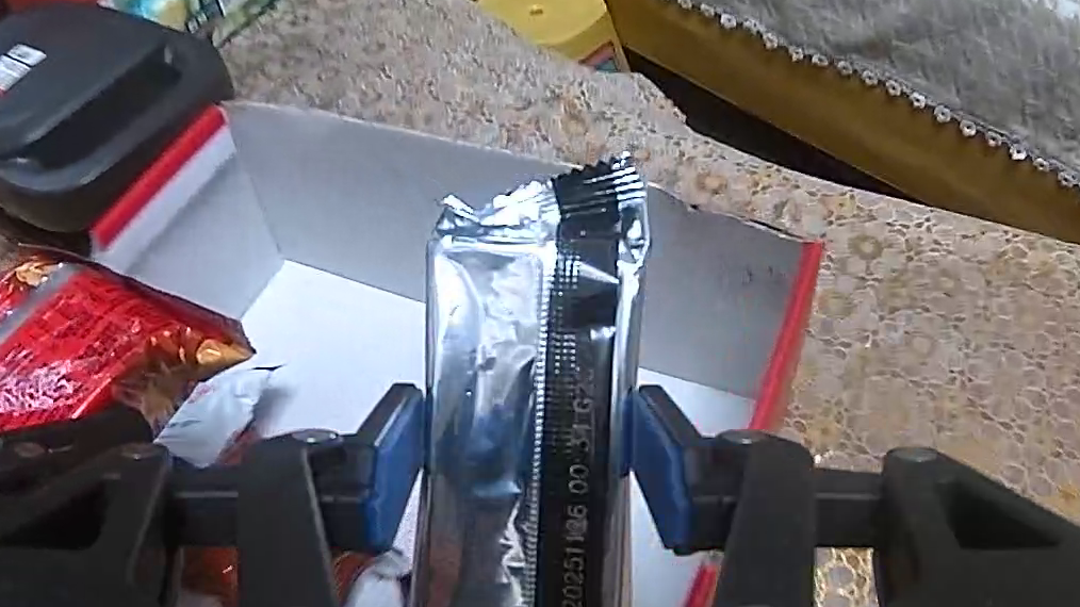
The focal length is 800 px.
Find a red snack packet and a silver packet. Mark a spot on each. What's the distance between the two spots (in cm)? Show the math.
Red snack packet: pixel (56, 340), depth ≈ 18.2 cm
Silver packet: pixel (530, 278), depth ≈ 13.8 cm
Difference in the image plane ≈ 12.7 cm
Depth difference = 18.2 − 13.8 = 4.4 cm
Total distance = √(difference in the image plane² + depth difference²) = √(12.7² + 4.4²) = 13.4 cm
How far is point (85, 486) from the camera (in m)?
0.077
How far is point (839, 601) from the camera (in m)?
0.258
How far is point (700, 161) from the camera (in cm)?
45.3
